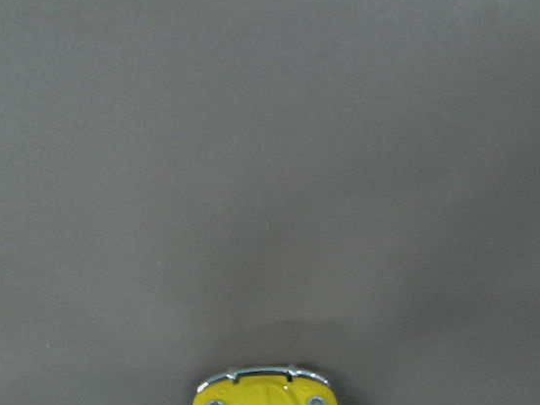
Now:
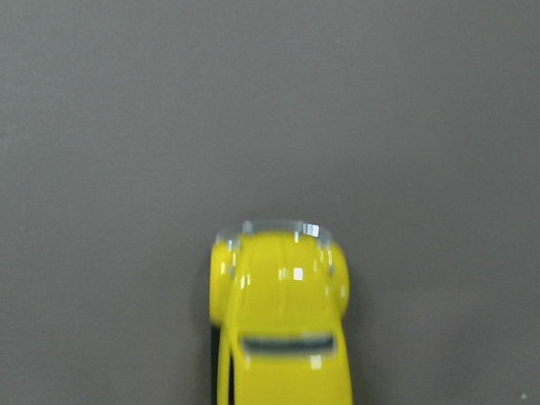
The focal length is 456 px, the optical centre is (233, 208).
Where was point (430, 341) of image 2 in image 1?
out of view
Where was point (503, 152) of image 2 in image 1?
out of view
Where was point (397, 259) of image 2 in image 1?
out of view
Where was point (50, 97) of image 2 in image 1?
out of view
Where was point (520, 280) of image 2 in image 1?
out of view
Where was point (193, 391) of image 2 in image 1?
out of view
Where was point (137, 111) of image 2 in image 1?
out of view
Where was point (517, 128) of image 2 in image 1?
out of view
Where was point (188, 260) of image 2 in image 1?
out of view
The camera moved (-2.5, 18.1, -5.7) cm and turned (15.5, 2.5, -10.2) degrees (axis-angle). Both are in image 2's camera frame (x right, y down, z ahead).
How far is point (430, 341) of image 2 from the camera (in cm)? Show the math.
In image 1: out of view, so can't triangulate
Estimated depth ≈ 17.9 cm
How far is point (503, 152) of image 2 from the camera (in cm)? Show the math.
In image 1: out of view, so can't triangulate
Estimated depth ≈ 19.6 cm
